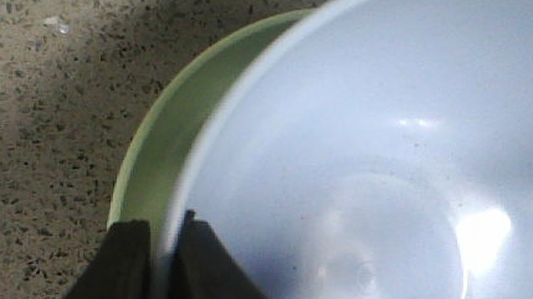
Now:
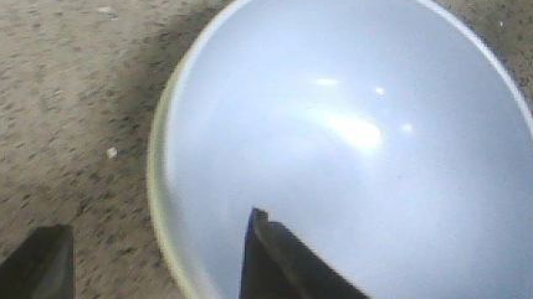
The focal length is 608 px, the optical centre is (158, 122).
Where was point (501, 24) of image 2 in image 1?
hidden
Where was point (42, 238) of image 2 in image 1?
on the gripper
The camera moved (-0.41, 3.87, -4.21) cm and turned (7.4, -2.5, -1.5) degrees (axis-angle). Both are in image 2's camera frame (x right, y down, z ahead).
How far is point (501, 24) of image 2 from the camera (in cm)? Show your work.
In image 1: hidden, so can't triangulate
Depth ≈ 28.8 cm
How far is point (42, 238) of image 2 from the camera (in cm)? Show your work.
In image 1: it moves with the camera, so can't triangulate
Depth ≈ 10.9 cm
